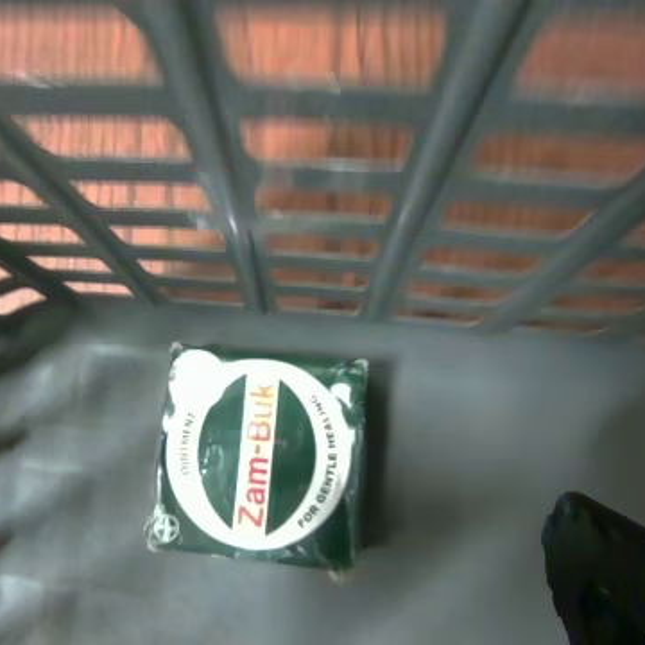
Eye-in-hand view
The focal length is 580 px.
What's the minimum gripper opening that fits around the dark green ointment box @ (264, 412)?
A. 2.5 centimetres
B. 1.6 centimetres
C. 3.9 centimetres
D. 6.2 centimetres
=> D. 6.2 centimetres
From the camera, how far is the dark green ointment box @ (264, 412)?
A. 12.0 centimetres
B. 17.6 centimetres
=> B. 17.6 centimetres
